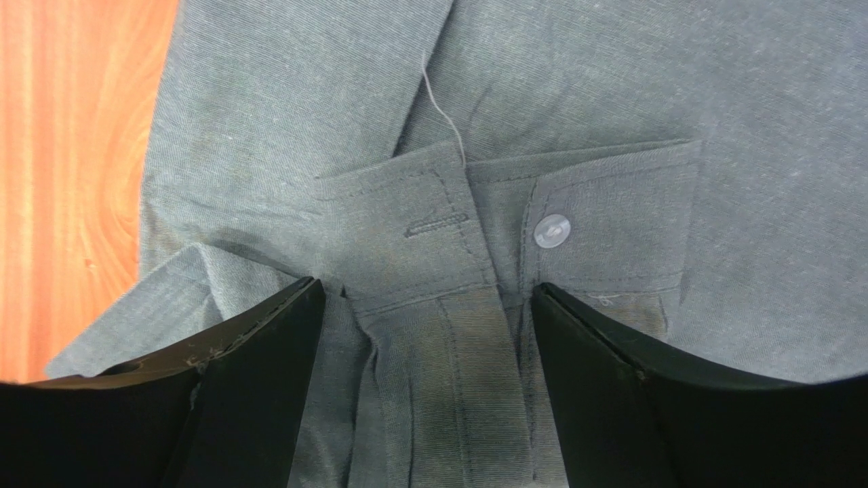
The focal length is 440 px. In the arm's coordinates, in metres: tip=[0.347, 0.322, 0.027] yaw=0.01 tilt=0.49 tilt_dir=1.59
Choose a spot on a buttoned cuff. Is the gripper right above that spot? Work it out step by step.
Buttoned cuff: at (601, 214)
Going straight down, the gripper lands at: (427, 292)
Gap right in the picture ~ 0.054 m
Gap up in the picture ~ 0.028 m
Picture right, in the arm's axes = (cos(yaw), sin(yaw)) = (cos(0.01), sin(0.01)) = (1.000, 0.010)
Picture up, in the arm's axes = (-sin(yaw), cos(yaw)) = (-0.010, 1.000)
Move = gap right * picture right + gap up * picture up = 0.054 * (1.000, 0.010) + 0.028 * (-0.010, 1.000) = (0.054, 0.029) m
Target = tip + move = (0.347, 0.322) + (0.054, 0.029) = (0.401, 0.351) m
Length of the move = sqrt(0.054**2 + 0.029**2) = 0.061 m
Lined up (within 0.02 m)? 0.061 >= 0.02, so no
